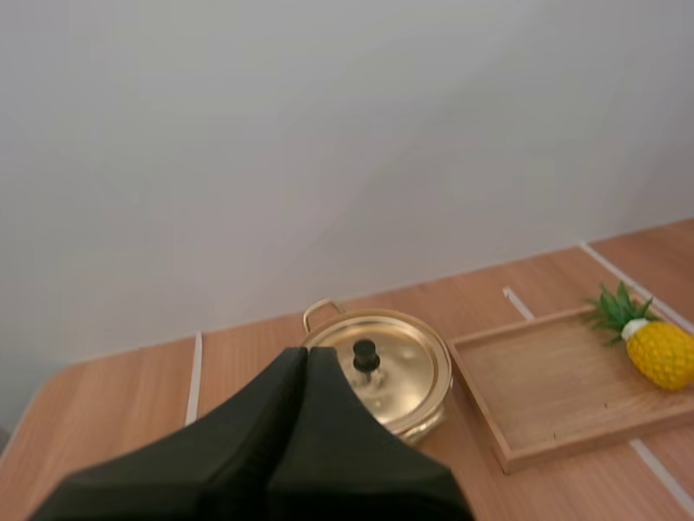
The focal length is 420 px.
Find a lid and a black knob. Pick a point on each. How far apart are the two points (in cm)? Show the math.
Lid: at (394, 358), depth: about 44.0 cm
Black knob: at (367, 360), depth: about 42.0 cm
Gap in the image plane: about 2.9 cm
Depth gap = 44.0 - 42.0 = 2.0 cm
Straight-line distance = sqrt(gap in the image plane^2 + depth gap^2) = sqrt(2.9^2 + 2.0^2) = 3.5 cm
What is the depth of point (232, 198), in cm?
51.4
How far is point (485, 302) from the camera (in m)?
0.597
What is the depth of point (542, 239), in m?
0.656
